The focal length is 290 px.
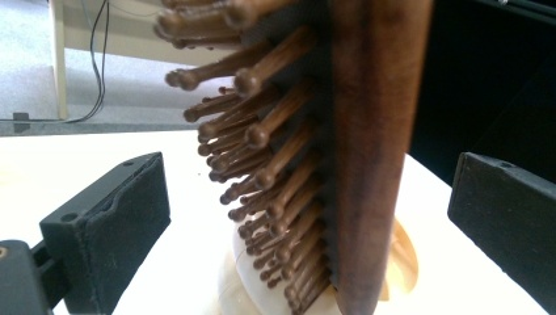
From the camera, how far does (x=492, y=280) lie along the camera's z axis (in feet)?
1.018

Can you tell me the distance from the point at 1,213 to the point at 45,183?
1.56 inches

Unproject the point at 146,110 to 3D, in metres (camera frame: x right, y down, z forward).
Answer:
(-0.730, -0.260, 1.571)

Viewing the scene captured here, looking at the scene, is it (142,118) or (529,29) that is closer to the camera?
(529,29)

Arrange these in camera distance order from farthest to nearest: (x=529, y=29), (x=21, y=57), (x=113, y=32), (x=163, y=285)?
(x=21, y=57) > (x=113, y=32) > (x=529, y=29) > (x=163, y=285)

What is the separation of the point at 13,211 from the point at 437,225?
42.0cm

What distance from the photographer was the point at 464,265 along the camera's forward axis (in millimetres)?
313

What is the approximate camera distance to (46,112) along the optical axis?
4.254ft

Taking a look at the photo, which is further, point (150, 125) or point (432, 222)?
point (150, 125)

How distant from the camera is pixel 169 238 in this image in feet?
0.700

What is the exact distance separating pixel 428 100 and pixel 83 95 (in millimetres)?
1475

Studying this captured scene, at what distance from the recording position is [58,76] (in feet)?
3.943

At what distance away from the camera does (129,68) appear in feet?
4.544

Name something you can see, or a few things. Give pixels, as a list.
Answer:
- brush [366,151]

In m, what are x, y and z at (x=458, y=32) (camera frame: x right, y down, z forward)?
(0.626, -0.436, 0.979)

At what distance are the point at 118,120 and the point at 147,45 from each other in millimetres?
408

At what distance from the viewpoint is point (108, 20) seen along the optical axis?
1.123m

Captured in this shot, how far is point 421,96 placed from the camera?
1.084 metres
